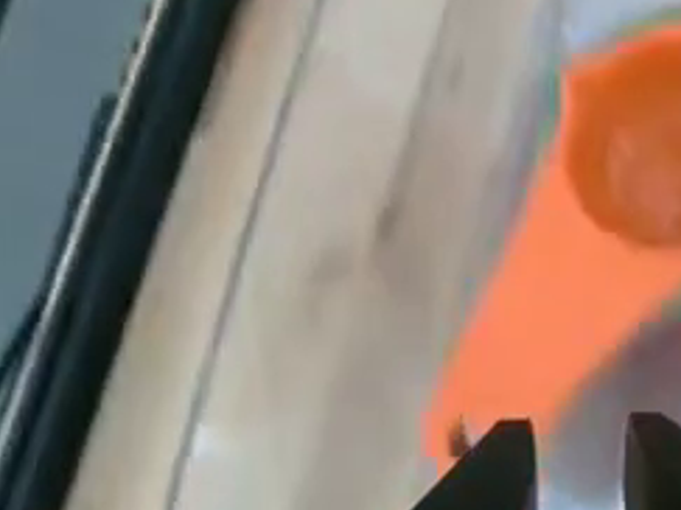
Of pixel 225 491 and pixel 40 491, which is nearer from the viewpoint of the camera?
pixel 225 491

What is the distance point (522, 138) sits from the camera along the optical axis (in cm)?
31.2

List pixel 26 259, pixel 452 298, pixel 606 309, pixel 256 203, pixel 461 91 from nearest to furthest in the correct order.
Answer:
pixel 606 309
pixel 452 298
pixel 461 91
pixel 256 203
pixel 26 259

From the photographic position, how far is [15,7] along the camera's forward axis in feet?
6.226

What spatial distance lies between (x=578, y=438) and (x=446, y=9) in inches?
6.65

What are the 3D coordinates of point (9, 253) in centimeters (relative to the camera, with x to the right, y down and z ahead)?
(-57.6, 0.0, 172.9)

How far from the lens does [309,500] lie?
12.34 inches

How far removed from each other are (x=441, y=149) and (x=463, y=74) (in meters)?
0.030

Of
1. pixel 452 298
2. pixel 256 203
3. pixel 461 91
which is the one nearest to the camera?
pixel 452 298

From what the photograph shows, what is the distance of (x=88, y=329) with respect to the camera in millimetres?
373

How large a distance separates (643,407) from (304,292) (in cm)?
13.2

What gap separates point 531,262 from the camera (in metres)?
0.219

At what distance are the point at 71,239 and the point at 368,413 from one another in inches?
5.92

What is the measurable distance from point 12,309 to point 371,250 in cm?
147.7

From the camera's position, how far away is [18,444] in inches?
14.54

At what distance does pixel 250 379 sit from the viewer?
1.115 feet

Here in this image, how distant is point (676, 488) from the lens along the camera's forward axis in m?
0.078

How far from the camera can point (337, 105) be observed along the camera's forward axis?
35.6 centimetres

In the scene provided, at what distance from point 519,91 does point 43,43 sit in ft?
5.474

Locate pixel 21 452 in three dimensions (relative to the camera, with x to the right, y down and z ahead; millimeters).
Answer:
(-121, 77, 369)

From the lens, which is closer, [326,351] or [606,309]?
[606,309]

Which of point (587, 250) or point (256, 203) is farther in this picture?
point (256, 203)

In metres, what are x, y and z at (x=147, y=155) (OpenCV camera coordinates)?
(-0.075, -0.039, 0.382)
